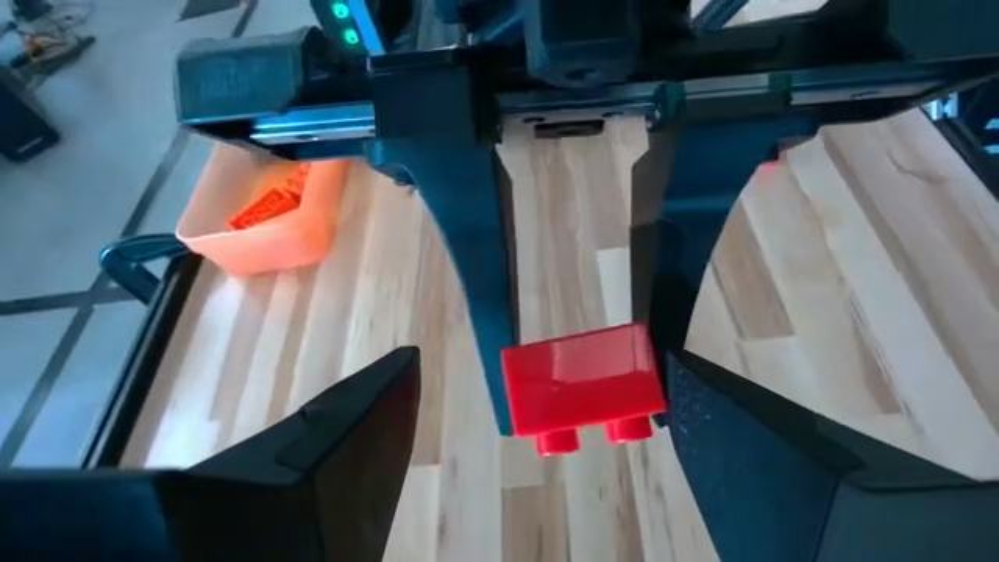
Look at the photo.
Give me the depth of the red block near (581, 377).
Options: 6 inches | 4 inches
4 inches
